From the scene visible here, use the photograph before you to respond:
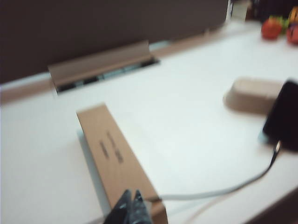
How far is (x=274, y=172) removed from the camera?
0.39 meters

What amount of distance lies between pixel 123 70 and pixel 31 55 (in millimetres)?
294

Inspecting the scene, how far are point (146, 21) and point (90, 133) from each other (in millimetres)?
550

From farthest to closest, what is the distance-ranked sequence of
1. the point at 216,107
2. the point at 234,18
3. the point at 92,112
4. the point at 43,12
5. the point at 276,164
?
the point at 234,18 → the point at 43,12 → the point at 216,107 → the point at 92,112 → the point at 276,164

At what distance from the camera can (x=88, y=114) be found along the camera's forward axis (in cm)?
45.8

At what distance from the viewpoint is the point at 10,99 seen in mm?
653

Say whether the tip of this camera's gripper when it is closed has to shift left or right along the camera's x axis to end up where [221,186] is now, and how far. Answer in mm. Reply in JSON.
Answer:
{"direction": "right", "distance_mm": 129}

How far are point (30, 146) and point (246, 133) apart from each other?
49.0cm

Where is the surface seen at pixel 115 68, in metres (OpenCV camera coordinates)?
(-0.137, -0.164, 0.776)

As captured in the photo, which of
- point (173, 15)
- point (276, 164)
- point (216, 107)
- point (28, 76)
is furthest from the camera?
point (173, 15)

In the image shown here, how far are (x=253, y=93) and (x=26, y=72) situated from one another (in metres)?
0.69

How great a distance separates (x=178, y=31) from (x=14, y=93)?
657 mm

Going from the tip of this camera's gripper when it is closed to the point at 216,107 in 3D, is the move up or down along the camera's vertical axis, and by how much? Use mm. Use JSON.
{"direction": "up", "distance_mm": 50}

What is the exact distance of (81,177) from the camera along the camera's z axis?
0.41 m

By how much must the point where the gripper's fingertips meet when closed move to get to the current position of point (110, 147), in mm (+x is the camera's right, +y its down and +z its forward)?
(-66, 25, 282)

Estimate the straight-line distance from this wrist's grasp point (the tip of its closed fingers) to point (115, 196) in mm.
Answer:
228

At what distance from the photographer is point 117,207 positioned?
83 millimetres

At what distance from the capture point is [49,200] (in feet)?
1.24

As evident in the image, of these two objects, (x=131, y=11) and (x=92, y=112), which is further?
(x=131, y=11)

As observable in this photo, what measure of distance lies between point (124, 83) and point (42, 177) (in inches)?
14.54

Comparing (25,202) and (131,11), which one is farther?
(131,11)

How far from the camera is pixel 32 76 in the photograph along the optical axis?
0.71m

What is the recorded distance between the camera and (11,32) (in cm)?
61.5

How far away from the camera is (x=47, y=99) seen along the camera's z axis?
2.100ft

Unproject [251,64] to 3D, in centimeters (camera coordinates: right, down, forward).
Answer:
(33.2, -16.1, 71.6)

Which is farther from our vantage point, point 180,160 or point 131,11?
point 131,11

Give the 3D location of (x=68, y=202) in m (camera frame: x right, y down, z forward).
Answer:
(-0.148, 0.157, 0.370)
